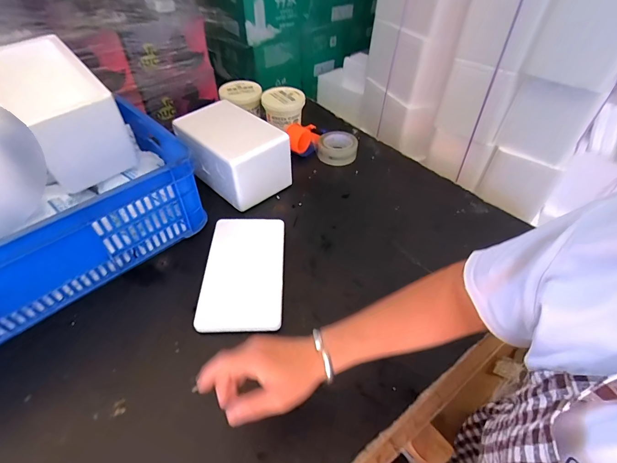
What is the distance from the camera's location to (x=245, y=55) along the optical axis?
49.02 inches

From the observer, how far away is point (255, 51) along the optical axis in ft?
3.931

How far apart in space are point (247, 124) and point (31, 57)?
0.397 meters

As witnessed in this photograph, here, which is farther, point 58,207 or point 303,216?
point 303,216

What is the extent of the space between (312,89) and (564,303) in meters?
1.391

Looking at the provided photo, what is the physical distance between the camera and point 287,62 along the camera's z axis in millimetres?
1327

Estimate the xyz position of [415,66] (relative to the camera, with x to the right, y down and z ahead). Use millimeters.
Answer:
(331, -508, 1010)

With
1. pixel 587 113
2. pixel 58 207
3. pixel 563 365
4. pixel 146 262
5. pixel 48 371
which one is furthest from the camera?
pixel 587 113

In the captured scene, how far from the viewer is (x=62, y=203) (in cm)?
59.3

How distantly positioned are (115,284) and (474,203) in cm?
80.1

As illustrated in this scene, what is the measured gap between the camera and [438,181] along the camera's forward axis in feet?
2.737

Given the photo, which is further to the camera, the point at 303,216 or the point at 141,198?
the point at 303,216

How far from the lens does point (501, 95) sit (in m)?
0.728

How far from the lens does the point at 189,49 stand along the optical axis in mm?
1006

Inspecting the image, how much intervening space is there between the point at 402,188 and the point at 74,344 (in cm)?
74.9

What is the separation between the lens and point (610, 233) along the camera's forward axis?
19.8 cm

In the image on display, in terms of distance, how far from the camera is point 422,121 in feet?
3.132

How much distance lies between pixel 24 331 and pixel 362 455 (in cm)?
57.4

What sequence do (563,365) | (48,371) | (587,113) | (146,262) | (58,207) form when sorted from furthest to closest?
(587,113), (146,262), (58,207), (48,371), (563,365)

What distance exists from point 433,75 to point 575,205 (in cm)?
56.2

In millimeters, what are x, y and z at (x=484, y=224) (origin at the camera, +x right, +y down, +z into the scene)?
(400, -16, 745)

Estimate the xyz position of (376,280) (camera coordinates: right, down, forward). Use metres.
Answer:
(0.134, 0.097, 0.650)

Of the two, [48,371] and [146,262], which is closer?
[48,371]
